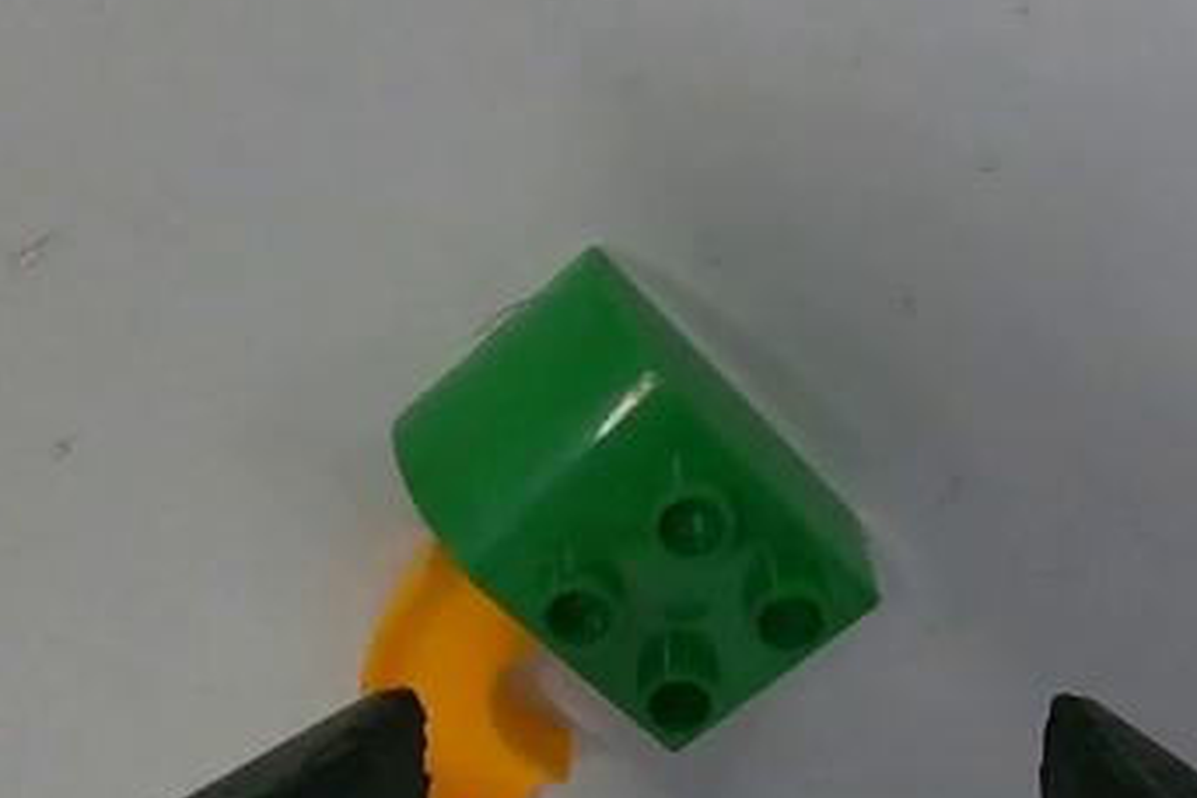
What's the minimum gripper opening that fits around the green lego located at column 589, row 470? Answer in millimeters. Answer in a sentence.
To fit around the green lego located at column 589, row 470, the fingers should spread 34 mm.
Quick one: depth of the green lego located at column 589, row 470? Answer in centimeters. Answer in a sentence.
From the viewpoint of this photo, the green lego located at column 589, row 470 is 14.1 cm away.
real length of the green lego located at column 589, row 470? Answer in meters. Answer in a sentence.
Based on the photo, the length of the green lego located at column 589, row 470 is estimated at 0.049 m.
